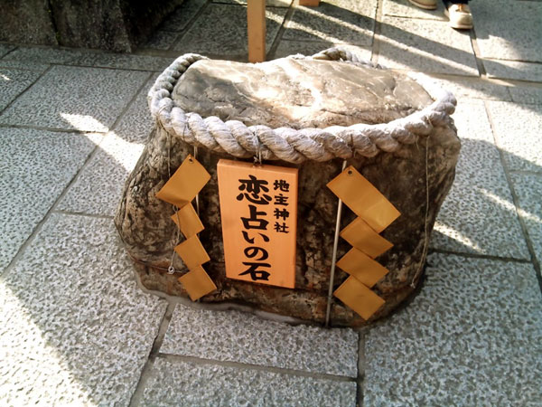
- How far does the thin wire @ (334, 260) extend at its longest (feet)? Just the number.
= 1.0
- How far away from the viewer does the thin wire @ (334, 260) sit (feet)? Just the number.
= 4.5
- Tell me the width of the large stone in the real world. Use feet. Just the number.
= 2.0
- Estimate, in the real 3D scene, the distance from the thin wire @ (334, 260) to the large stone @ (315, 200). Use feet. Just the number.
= 0.4
